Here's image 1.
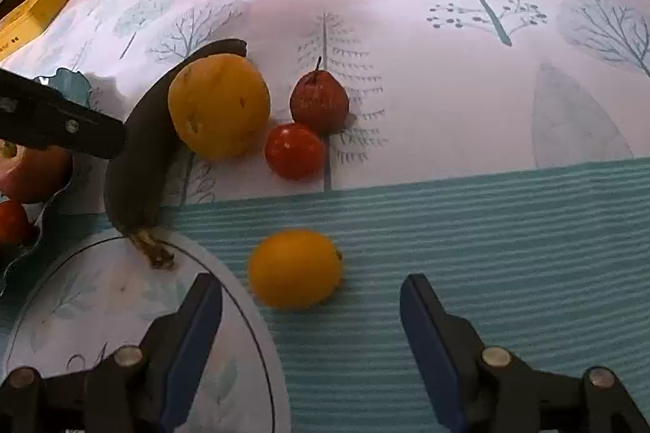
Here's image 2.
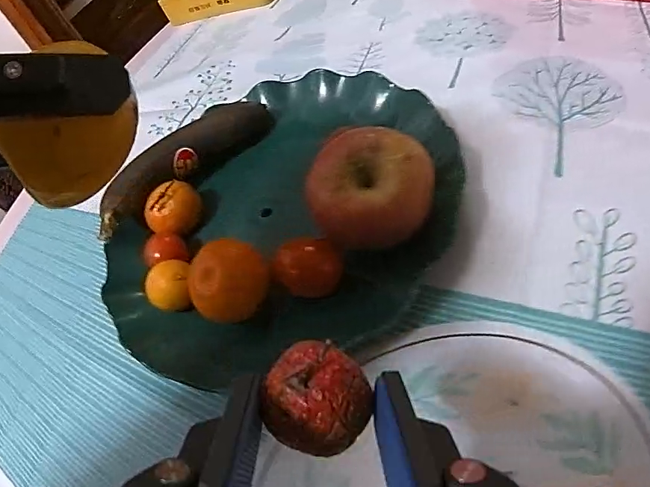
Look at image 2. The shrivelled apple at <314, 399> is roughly 0.029 m across.
